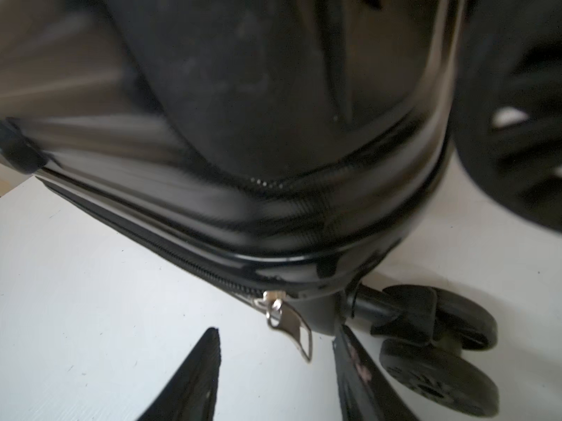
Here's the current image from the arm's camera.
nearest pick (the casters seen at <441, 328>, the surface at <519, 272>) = The casters seen at <441, 328>
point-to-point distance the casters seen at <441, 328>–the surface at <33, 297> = 39 cm
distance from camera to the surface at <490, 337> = 13 cm
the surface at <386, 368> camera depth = 14 cm
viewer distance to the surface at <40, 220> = 35 cm
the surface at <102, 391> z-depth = 18 cm
